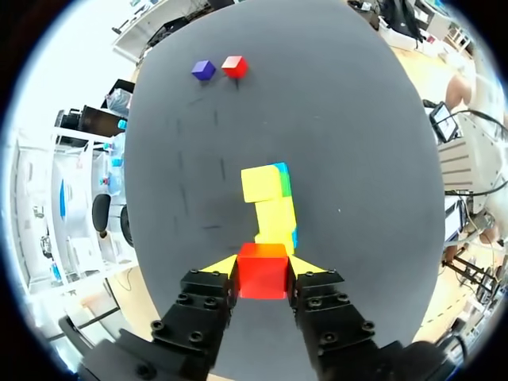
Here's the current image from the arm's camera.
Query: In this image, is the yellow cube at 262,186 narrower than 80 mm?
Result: Yes.
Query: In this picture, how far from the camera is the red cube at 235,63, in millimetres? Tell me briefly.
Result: About 213 mm from the camera.
